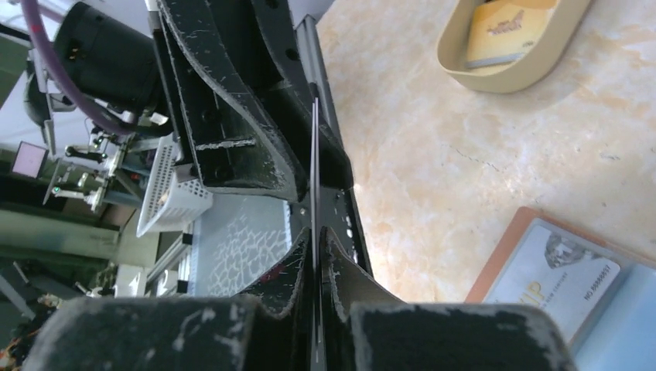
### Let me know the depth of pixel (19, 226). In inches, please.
175

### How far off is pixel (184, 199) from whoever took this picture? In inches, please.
29

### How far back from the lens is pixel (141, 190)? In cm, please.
390

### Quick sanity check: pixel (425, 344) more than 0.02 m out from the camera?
yes

